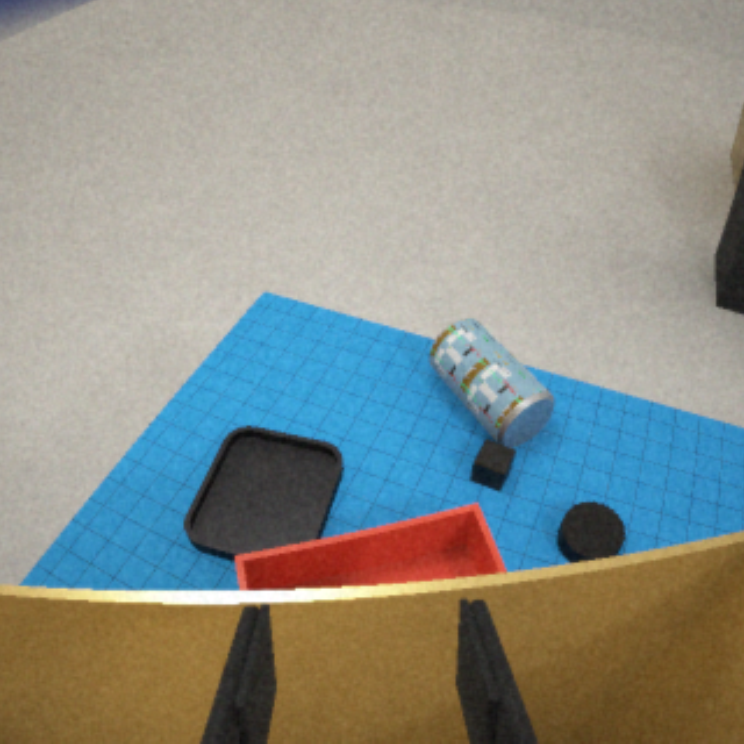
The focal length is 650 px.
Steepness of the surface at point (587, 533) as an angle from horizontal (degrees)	0
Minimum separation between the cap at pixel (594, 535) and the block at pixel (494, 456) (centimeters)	6
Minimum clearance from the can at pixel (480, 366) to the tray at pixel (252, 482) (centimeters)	12
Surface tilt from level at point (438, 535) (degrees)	90
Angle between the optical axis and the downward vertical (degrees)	44
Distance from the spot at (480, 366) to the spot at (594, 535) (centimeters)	18
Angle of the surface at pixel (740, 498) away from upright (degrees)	90
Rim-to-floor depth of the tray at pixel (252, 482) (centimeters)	1
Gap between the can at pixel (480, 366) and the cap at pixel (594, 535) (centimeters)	9
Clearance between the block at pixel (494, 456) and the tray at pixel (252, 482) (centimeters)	11
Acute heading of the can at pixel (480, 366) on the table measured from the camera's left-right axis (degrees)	61
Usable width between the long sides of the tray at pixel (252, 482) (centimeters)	10
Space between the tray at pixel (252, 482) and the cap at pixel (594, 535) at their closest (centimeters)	19
